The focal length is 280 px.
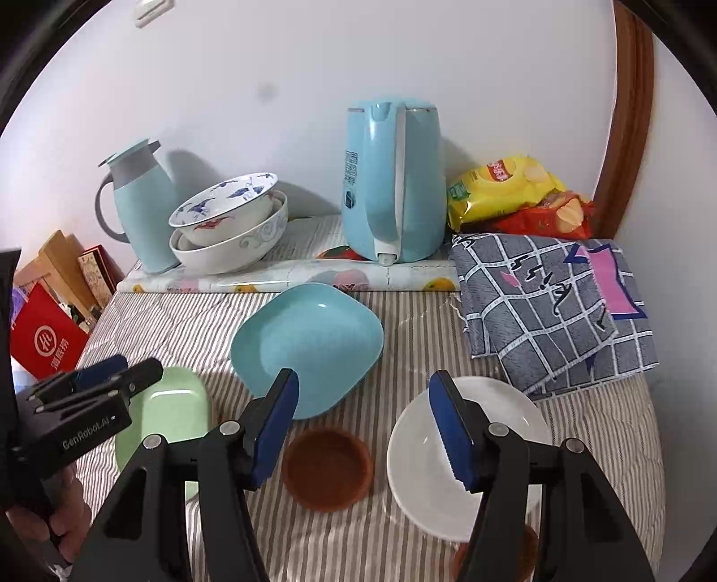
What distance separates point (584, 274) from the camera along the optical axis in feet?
0.805

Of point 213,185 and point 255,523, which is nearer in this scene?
point 255,523

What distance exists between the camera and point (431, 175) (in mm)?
290

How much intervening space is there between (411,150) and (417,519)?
0.325 meters

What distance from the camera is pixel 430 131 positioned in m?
0.257

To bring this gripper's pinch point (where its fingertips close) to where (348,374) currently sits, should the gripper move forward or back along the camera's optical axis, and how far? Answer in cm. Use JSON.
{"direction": "forward", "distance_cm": 13.2}

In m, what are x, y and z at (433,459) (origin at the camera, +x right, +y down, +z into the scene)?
(0.052, 0.117, 0.181)

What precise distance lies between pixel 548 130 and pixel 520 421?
17.82 inches

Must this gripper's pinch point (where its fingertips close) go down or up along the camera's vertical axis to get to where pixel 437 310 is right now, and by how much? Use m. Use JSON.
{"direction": "up", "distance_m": 0.031}

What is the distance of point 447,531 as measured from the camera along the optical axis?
0.406 feet

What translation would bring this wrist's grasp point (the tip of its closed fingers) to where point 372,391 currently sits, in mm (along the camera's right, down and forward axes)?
(6, 46, 126)

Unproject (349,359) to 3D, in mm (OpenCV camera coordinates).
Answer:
(-15, 54, 272)

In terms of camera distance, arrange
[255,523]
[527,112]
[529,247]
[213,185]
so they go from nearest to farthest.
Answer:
[255,523] → [529,247] → [527,112] → [213,185]

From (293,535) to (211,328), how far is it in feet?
0.866

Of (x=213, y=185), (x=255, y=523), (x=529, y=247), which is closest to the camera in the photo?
(x=255, y=523)

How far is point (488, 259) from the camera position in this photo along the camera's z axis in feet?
0.873

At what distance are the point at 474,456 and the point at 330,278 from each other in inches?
11.08

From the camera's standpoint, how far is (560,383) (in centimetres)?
22.7

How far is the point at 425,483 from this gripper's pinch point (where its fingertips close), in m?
0.103

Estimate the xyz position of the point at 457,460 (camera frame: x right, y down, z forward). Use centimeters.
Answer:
(2.8, 4.7, 7.0)

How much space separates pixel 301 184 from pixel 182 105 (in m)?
0.286

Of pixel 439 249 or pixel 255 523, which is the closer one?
pixel 255 523

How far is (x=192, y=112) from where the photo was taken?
0.319 meters

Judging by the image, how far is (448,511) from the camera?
0.469 feet

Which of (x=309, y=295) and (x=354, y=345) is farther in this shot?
(x=309, y=295)

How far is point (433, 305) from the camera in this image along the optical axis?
31.7 centimetres

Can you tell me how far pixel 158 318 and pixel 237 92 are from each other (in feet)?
1.255
